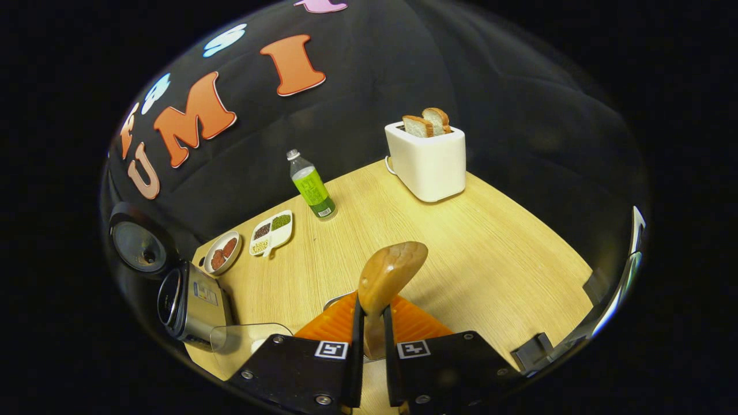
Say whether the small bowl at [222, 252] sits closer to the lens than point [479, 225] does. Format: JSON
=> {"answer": false}
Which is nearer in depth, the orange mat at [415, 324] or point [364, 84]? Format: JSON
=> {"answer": "orange mat at [415, 324]"}
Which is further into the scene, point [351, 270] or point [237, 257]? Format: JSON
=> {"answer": "point [237, 257]"}
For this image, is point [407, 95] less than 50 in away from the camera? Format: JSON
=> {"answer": true}
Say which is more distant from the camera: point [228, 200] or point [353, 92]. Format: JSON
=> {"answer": "point [228, 200]"}
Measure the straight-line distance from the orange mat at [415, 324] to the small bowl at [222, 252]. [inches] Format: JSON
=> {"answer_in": 26.2}
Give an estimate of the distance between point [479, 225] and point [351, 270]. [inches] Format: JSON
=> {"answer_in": 10.5}
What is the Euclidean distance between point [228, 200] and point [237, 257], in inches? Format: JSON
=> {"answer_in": 10.6}
